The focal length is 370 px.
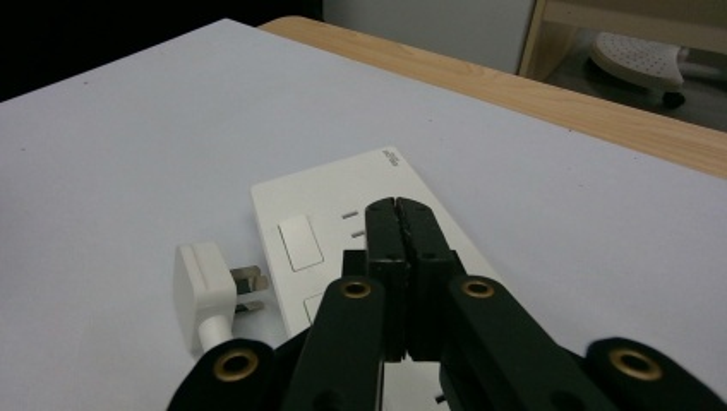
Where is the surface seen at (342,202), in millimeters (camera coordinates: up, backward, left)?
(1, -183, 10)

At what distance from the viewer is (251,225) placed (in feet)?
0.690

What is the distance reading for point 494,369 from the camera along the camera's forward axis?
0.053m

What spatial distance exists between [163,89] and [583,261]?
0.348 metres

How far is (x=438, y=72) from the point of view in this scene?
369 mm

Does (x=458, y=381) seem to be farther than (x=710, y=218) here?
No

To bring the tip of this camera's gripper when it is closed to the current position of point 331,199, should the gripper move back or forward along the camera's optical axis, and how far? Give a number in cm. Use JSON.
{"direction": "forward", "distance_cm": 7.3}

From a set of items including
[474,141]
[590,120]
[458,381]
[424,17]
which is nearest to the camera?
[458,381]

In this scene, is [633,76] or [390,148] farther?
[633,76]

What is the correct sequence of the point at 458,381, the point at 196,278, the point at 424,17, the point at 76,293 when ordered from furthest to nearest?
the point at 424,17 → the point at 76,293 → the point at 196,278 → the point at 458,381

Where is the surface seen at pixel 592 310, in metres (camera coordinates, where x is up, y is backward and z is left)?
(-0.047, -0.163, -0.101)

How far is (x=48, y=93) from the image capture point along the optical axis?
33.6cm

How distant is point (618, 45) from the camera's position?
148.7 cm

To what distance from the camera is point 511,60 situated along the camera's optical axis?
49.71 inches

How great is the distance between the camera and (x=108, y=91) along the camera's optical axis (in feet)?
1.095

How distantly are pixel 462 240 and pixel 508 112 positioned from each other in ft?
0.514

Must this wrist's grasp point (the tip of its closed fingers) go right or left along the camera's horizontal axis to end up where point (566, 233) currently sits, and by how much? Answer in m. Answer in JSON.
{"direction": "right", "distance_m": 0.098}

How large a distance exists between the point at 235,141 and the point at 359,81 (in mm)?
121

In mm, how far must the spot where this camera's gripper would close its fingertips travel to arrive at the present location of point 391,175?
87

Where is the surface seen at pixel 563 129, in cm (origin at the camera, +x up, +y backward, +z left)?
(5.3, -25.8, -14.0)

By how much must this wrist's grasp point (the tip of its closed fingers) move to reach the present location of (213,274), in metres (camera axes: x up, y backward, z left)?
(-0.021, -0.033, 0.067)

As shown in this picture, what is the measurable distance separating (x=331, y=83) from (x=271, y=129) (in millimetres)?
78

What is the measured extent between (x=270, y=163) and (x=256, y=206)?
69 millimetres

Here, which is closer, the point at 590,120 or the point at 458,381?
the point at 458,381

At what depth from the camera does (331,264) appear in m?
0.158

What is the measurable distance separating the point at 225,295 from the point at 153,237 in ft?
0.309

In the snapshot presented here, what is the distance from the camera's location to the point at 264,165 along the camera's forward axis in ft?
0.812
